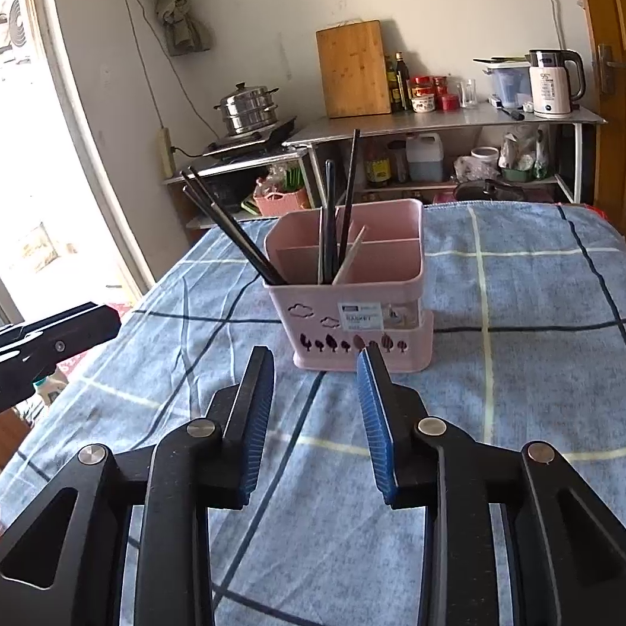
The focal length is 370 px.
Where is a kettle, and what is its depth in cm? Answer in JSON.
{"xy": [553, 97], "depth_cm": 91.9}
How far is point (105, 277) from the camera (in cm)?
223.3
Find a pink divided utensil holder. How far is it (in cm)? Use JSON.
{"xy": [375, 303], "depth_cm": 31.2}
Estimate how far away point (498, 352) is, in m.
0.326
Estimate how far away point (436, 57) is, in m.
1.362
